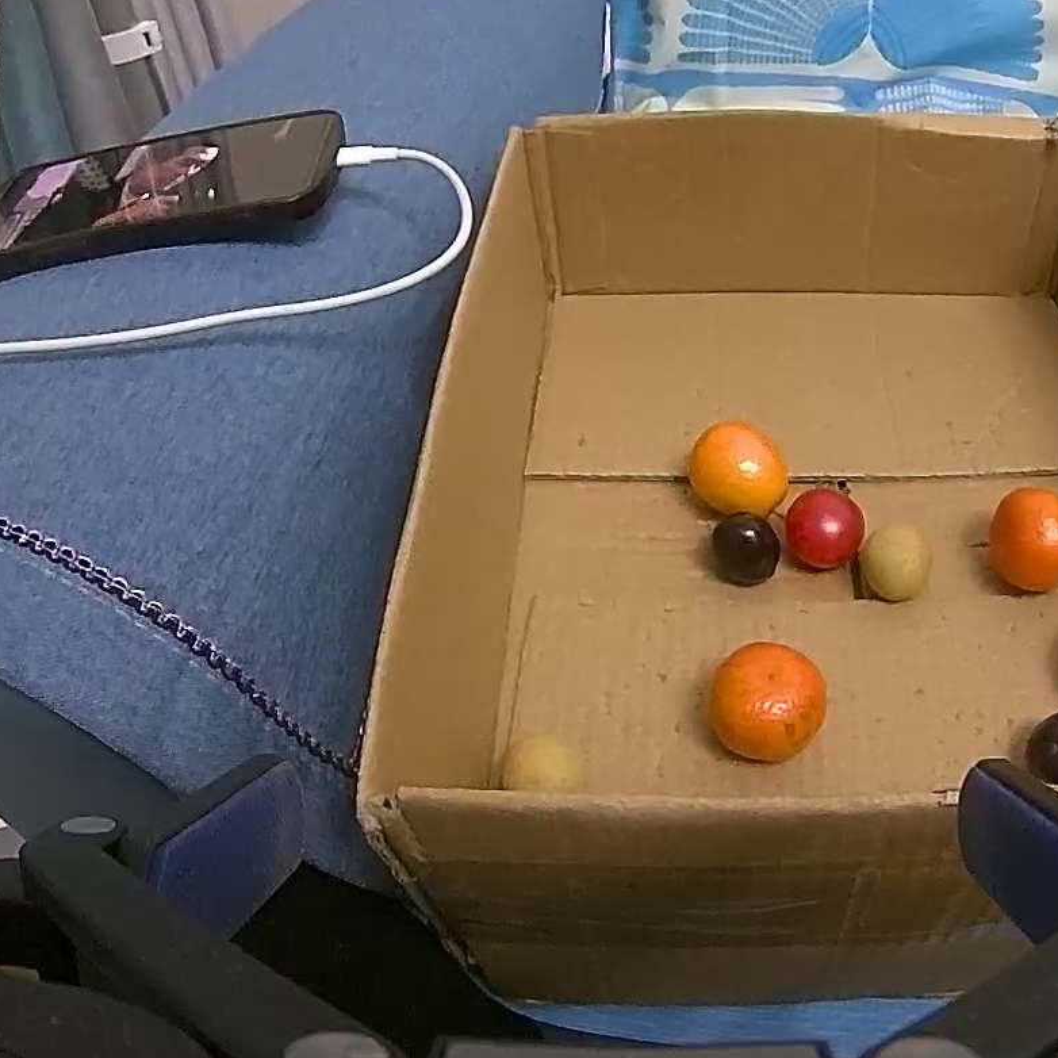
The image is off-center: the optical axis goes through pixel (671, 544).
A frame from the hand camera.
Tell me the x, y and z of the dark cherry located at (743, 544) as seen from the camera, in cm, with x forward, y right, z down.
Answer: [37.4, 3.9, 0.7]
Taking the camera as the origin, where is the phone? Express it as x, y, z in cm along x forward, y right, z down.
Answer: [33.9, -14.8, -12.9]
